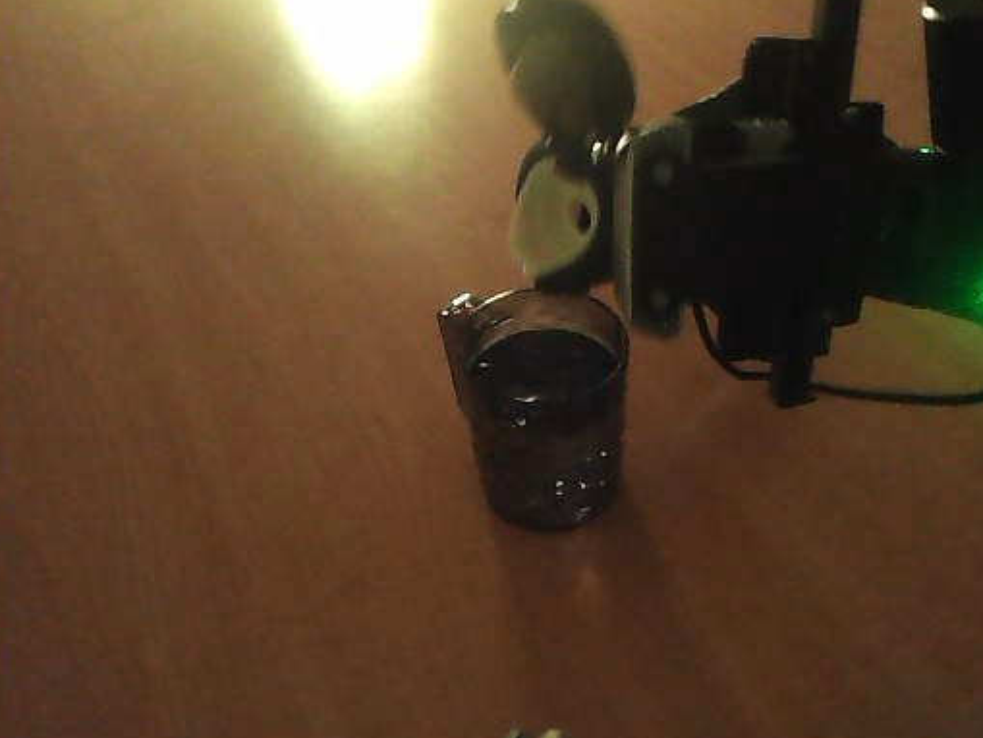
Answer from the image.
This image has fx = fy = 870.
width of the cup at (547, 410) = 3 in
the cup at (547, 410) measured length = 5 in
